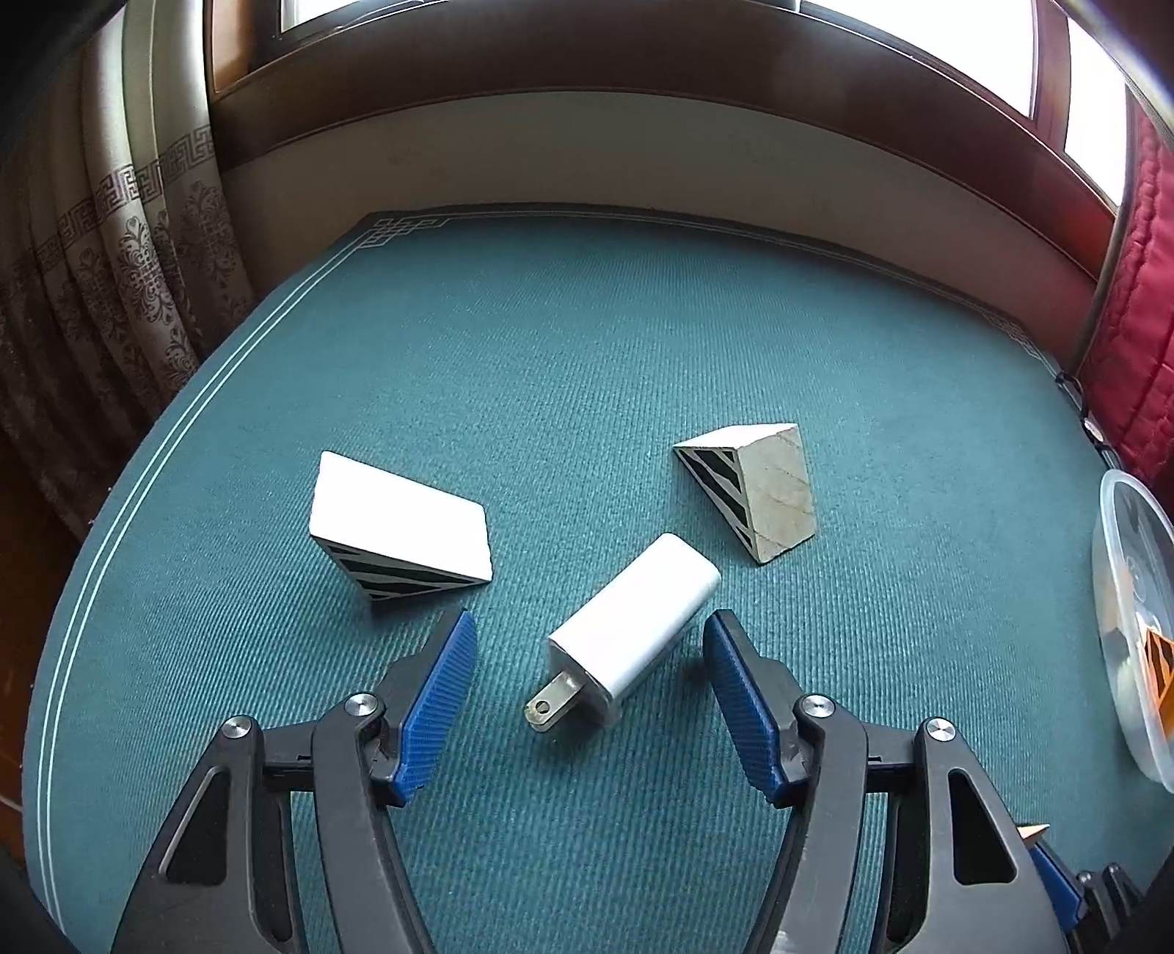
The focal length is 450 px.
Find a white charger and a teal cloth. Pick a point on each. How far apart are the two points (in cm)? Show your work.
White charger: at (601, 654), depth ≈ 9.5 cm
Teal cloth: at (519, 362), depth ≈ 20.7 cm
Offset across the image ≈ 10.4 cm
Depth offset = 20.7 − 9.5 = 11.2 cm
Straight-line distance = √(offset across the image² + depth offset²) = √(10.4² + 11.2²) = 15.3 cm
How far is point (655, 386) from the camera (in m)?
0.20
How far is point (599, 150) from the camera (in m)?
0.32
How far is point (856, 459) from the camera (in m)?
0.18
